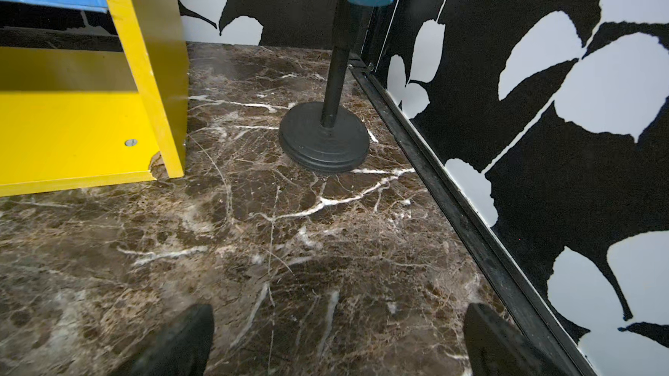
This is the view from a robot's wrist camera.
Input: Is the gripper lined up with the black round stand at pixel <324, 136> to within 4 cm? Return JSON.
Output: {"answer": true}
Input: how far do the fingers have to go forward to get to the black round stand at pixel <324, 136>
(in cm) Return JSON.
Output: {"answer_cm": 21.5}
